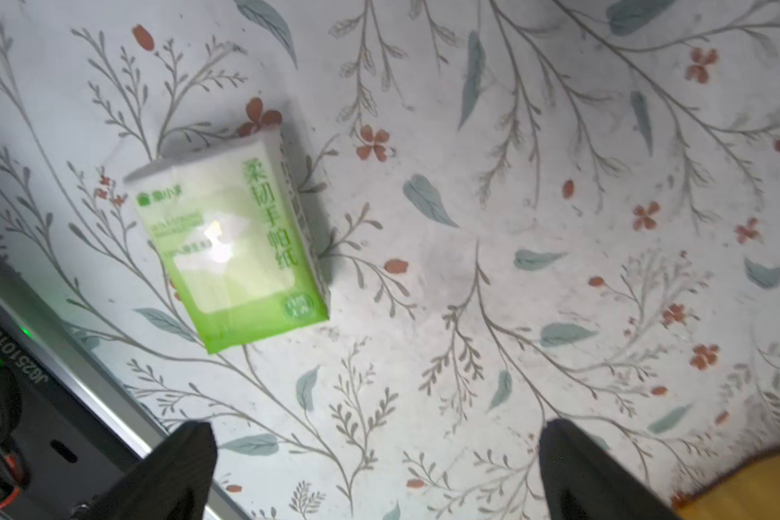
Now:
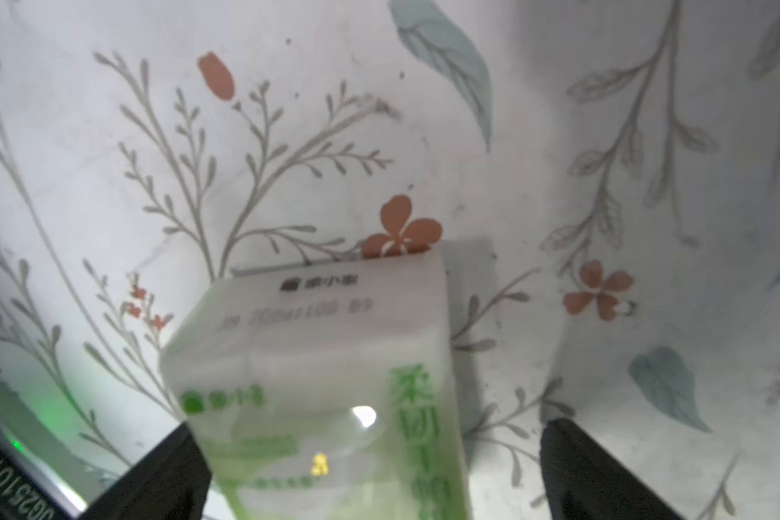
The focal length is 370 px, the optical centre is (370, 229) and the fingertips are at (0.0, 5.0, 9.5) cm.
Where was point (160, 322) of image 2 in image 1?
[120, 200]
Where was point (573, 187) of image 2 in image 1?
[344, 84]
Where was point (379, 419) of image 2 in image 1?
[242, 194]
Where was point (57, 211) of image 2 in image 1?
[49, 130]
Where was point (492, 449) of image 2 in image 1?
[342, 261]
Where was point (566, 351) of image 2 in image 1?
[367, 184]
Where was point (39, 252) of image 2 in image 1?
[37, 159]
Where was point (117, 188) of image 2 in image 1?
[88, 110]
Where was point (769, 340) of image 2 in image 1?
[468, 162]
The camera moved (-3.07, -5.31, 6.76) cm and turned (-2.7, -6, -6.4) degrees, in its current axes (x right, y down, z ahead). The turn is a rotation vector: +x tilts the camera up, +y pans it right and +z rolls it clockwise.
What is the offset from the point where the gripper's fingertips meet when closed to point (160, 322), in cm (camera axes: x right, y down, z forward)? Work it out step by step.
Match in image 1: (120, 200)
Lens distortion: small
With the camera's turn undone = (120, 200) rotated by (2.7, 6, 6.4) degrees = (177, 161)
Disparity in y = 161 - 322 = -161 px
Pixels from centre = 161 - 229 = -68 px
Depth = (focal length * move down - pixels from centre * move ahead) / disparity = (370 * (-5.31) - (-68) * 6.76) / (-161) = (-1964.7 - (-459.68)) / (-161) = -1505.02 / (-161) = 9.3 cm
Right of the camera = (x - centre x) * depth / focal length = (160 - 370) * 9.3 / 370 = -5.3 cm
Down from the camera = (y - centre y) * depth / focal length = (322 - 229) * 9.3 / 370 = 2.3 cm
Offset = (right, down, depth) - fingertips = (-5.3, 2.3, 9.3) - (0.0, 5.0, 9.5) = (-5.3, -2.7, -0.2) cm
Is that point where the fingertips would close? no
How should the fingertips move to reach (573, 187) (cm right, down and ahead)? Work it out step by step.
Match in image 1: (344, 84)
Lens distortion: small
With the camera's turn undone = (344, 84) rotated by (2.7, 6, 6.4) degrees = (400, 64)
Disparity in x = 400 - 573 = -173 px
Pixels from centre = 400 - 370 = 30 px
Depth = (focal length * move right - pixels from centre * move ahead) / disparity = (370 * (-3.07) - 30 * 6.76) / (-173) = (-1135.9 - 202.8) / (-173) = -1338.7 / (-173) = 7.7 cm
Right of the camera = (x - centre x) * depth / focal length = (573 - 370) * 7.7 / 370 = 4.2 cm
Down from the camera = (y - centre y) * depth / focal length = (187 - 229) * 7.7 / 370 = -0.9 cm
Offset = (right, down, depth) - fingertips = (4.2, -0.9, 7.7) - (0.0, 5.0, 9.5) = (4.2, -5.9, -1.8) cm
Is that point where the fingertips would close? no
